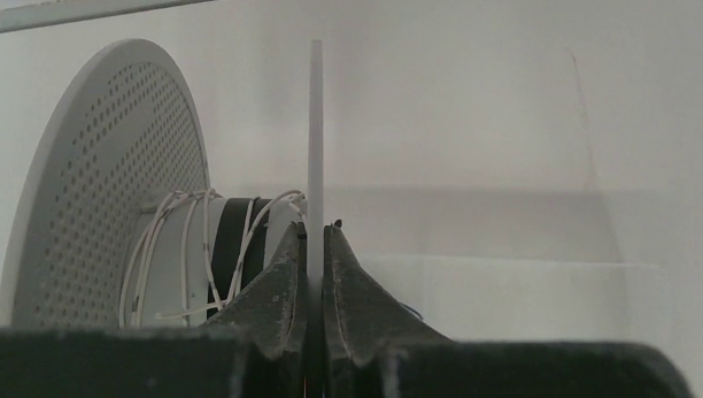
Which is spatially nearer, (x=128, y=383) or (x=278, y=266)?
(x=128, y=383)

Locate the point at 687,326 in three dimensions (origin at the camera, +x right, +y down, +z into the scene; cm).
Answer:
(23.1, 8.7, 35.7)

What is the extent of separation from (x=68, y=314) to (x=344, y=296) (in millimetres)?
72

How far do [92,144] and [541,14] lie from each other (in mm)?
373

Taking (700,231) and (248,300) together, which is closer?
(248,300)

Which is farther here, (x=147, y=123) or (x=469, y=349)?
(x=147, y=123)

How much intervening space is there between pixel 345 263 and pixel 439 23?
34.1cm

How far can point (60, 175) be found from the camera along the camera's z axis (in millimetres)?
112

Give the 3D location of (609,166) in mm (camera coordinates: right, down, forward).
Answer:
(190, -25, 376)

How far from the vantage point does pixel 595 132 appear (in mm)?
380

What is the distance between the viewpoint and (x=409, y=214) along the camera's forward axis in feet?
1.264

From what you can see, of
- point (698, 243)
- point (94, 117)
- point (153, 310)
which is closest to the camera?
point (94, 117)

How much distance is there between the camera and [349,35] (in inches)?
16.12

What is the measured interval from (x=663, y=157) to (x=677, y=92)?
5.1cm

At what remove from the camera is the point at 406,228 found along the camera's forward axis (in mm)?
384

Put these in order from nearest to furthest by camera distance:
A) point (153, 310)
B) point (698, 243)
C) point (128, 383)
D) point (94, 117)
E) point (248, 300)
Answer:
point (128, 383) < point (248, 300) < point (94, 117) < point (153, 310) < point (698, 243)

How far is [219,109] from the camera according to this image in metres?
0.411

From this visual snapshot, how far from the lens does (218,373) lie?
3.2 centimetres

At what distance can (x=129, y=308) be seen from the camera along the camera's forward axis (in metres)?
0.146

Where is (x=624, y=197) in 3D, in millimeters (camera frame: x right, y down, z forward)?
(198, -2, 372)

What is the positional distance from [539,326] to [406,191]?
0.135m

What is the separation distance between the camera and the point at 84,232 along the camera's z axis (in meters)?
0.121

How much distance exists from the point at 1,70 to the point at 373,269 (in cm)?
39.1
